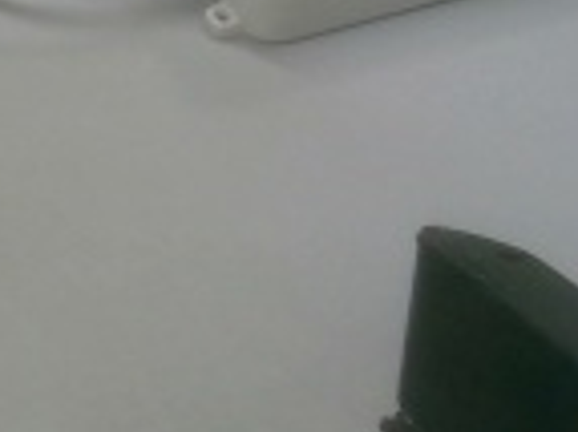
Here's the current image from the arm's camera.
Q1. Need to know how much deeper the surface at (115, 373) is than the surface at (515, 296). Use inches. Just the number.
A1. 4.7

Q2. The surface at (563, 34) from the surface at (515, 296), distance? Use inches. Just the number.
A2. 9.5

Q3. From this vantage point, how far off is the surface at (260, 288)? Use inches. Just the number.
A3. 9.1

Q4. Is it the surface at (289, 272) or the surface at (325, 34) that's closer to the camera?
A4. surface at (289, 272)

Q5. How far does the camera sit from the surface at (119, 127)? Use inches. Just the number.
A5. 10.4

Q6. The surface at (563, 34): less than 27 inches from camera?
A6. yes

Q7. How much distance lies between the surface at (115, 373) and the surface at (289, 272), point to point? Use inches. Just the number.
A7. 2.1

